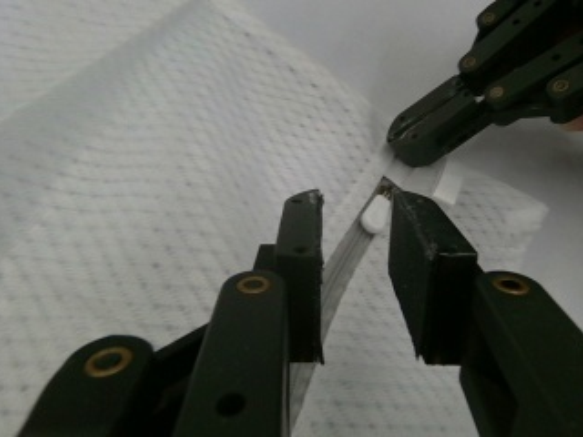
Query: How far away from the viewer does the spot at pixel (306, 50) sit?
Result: 0.203 m
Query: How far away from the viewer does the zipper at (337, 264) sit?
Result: 0.159 m
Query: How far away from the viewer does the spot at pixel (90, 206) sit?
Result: 0.142 m
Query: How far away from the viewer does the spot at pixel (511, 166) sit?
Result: 0.215 m
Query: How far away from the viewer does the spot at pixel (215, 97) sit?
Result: 0.175 m
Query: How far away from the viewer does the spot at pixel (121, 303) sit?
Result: 0.132 m
